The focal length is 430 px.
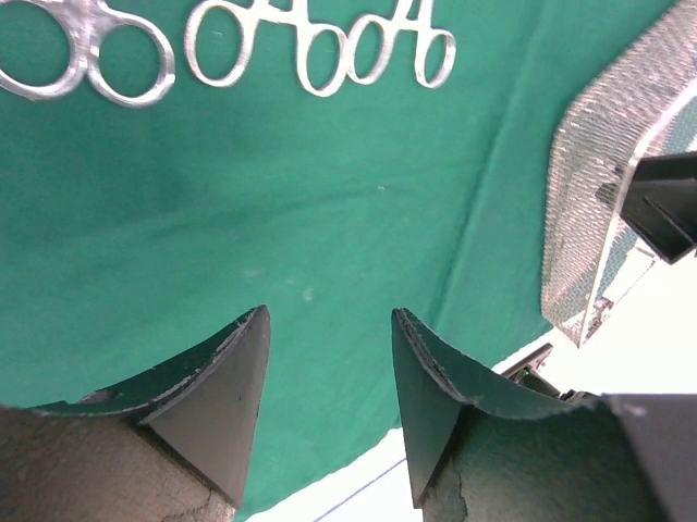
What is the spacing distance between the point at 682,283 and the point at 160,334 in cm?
84.9

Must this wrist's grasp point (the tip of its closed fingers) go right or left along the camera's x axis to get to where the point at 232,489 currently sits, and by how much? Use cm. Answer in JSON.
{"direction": "left", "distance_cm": 2.3}

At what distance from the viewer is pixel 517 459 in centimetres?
4.9

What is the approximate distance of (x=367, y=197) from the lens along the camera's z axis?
0.796ft

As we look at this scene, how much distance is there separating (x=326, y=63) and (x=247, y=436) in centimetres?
15.1

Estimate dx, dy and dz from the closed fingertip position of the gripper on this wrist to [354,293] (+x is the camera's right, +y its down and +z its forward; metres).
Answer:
(0.010, 0.001, 0.134)

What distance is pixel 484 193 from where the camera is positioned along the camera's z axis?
1.048ft

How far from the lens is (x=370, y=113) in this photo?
213mm

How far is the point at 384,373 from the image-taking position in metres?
0.373

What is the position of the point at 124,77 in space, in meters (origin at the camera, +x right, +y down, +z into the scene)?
(-0.073, -0.062, 0.140)

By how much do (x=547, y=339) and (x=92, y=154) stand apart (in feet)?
2.240

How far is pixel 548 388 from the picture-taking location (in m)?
0.634

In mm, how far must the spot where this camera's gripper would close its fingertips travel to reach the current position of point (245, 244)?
77

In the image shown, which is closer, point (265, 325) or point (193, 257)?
point (265, 325)

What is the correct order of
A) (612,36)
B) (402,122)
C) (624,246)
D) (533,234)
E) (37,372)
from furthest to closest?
(624,246) → (533,234) → (612,36) → (402,122) → (37,372)

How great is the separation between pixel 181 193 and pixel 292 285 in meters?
0.088

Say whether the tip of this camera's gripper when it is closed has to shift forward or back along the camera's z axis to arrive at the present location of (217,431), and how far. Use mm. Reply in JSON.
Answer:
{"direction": "back", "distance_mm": 59}

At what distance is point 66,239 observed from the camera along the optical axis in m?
0.155

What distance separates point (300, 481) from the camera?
38.0cm

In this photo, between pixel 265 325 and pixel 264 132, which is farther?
pixel 264 132

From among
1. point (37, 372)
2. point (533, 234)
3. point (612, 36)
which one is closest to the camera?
point (37, 372)

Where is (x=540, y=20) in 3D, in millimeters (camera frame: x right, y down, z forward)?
(118, -149, 257)

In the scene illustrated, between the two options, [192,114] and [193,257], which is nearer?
[192,114]

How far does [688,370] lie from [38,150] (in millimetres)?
968

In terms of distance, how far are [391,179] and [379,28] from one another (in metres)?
0.081

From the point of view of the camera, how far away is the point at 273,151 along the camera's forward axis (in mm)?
190

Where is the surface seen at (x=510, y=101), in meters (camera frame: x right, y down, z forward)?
(0.108, -0.109, 0.281)
